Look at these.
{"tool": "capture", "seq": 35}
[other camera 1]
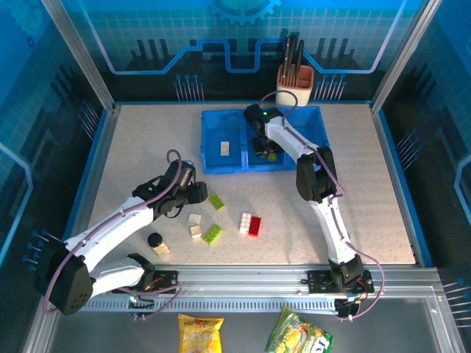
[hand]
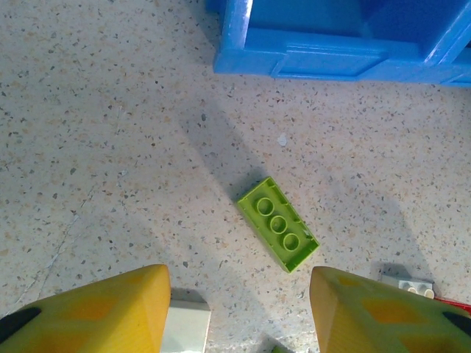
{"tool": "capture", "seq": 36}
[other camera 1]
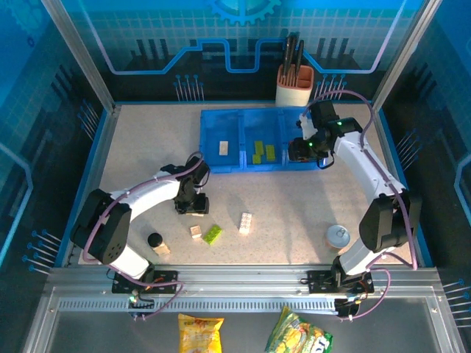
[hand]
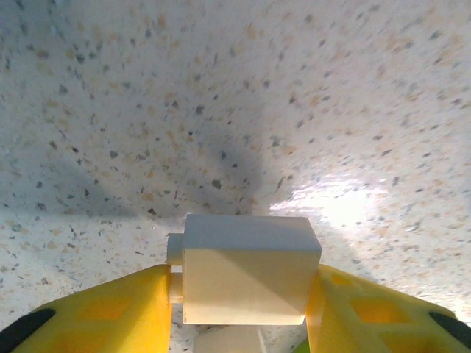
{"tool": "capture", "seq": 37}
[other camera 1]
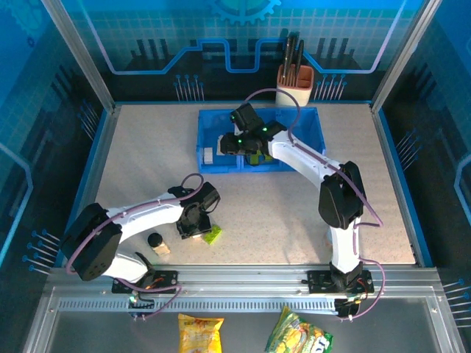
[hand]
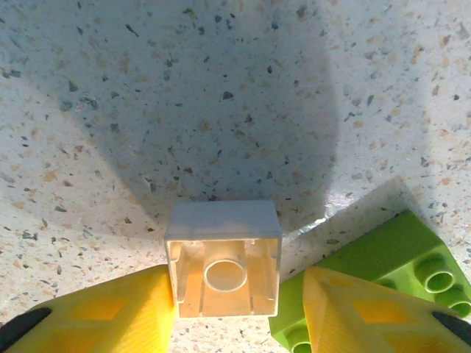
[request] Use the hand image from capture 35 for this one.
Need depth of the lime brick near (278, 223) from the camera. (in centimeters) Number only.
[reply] 20.7
